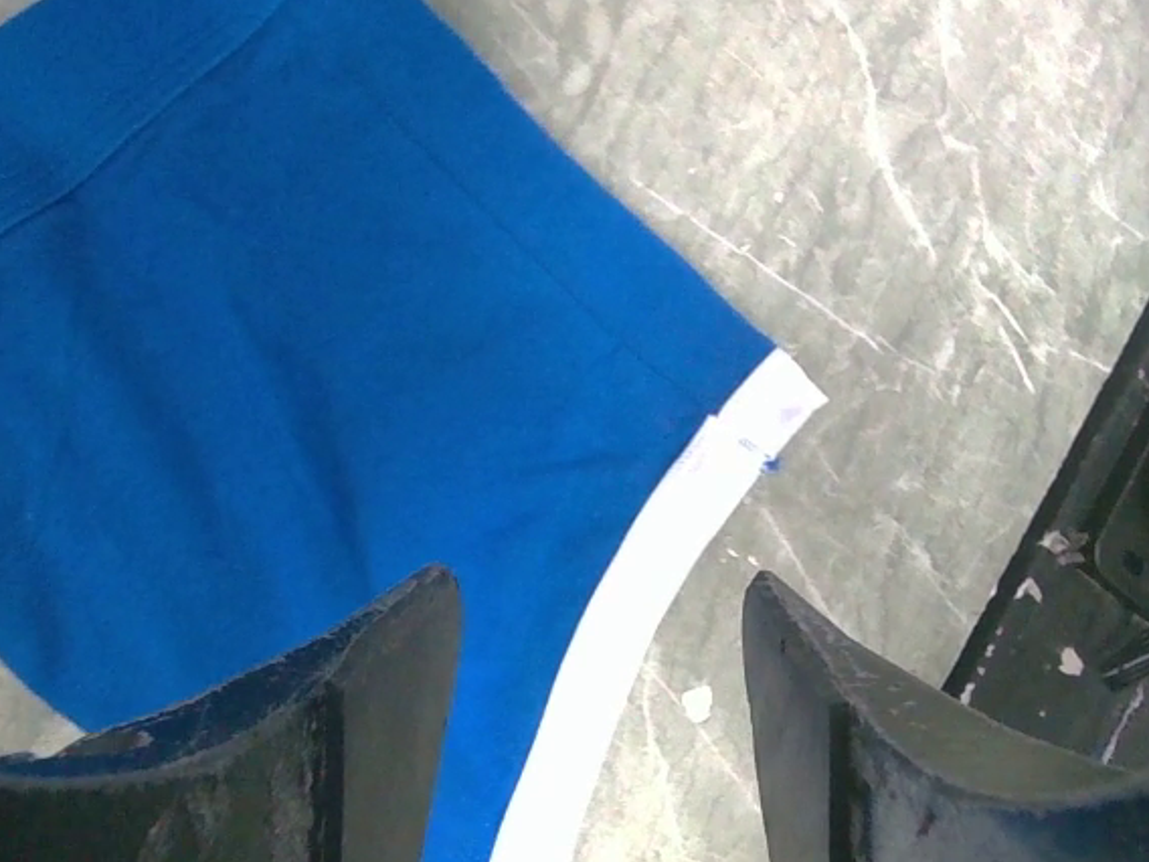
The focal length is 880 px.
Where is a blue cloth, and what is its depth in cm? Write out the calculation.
Pixel: (245, 342)
Edge pixels: (31, 685), (469, 53)
Span in the image = √((469 − 31)² + (685 − 53)²) = 769 px
Actual span ≈ 17.7 cm
Distance = focal length × actual span / span in the image = 880 × 17.7 / 769 = 20.3 cm
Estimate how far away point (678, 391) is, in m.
0.23
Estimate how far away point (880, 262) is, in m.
0.26
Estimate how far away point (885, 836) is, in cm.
6.6
